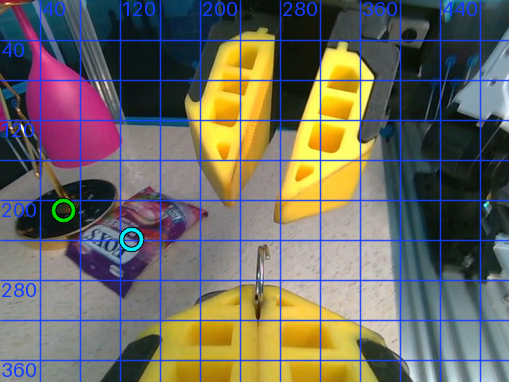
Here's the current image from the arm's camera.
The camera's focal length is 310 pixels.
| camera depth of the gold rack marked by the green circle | 0.486 m |
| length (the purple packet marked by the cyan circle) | 0.153 m |
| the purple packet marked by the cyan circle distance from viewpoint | 0.407 m |
